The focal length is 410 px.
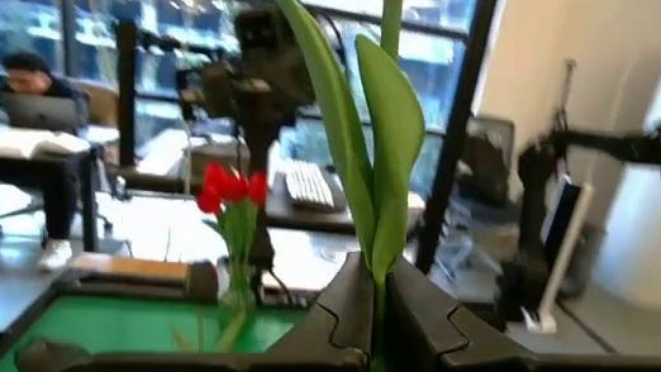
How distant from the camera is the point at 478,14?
700 millimetres

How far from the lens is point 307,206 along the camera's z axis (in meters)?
1.266

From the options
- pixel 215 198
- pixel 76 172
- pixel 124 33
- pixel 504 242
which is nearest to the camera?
pixel 215 198

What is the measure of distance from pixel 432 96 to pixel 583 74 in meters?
1.169

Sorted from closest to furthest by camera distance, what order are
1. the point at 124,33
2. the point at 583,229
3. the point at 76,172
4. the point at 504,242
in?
the point at 124,33 → the point at 76,172 → the point at 583,229 → the point at 504,242

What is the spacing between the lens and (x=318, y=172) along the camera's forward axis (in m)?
1.552

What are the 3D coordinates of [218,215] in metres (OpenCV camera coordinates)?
(-0.173, 0.047, 0.638)

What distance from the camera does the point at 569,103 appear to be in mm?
3241

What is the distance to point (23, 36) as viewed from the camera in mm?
2837

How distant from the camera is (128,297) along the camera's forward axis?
0.816m

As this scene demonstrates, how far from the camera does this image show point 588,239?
9.372 feet

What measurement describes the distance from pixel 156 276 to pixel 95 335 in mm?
201

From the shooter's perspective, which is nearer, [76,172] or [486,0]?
[486,0]

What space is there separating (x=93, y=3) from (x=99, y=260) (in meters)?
2.648

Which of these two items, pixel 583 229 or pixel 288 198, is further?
pixel 583 229

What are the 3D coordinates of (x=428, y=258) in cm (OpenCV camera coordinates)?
(20.7, 15.4, 85.5)

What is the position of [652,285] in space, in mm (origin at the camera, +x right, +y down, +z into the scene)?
(2405, 741, 2951)

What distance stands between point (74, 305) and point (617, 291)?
12.032 ft

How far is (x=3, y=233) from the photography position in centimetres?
252.7

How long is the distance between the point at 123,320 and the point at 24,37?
296.7cm

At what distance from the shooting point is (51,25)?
286.0 cm

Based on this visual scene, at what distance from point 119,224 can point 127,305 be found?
211.2cm
